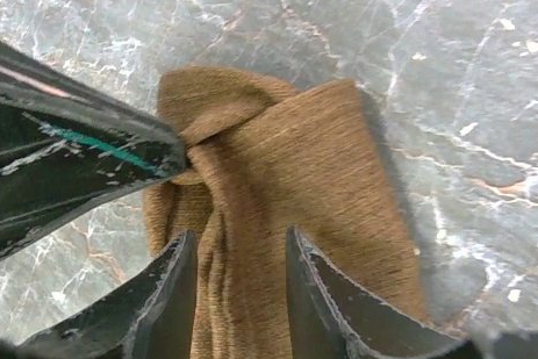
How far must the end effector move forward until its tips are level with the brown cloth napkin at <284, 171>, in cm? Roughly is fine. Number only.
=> 2
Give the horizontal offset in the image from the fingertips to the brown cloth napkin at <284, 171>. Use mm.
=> right by 13
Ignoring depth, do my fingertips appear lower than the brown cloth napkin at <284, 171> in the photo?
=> yes
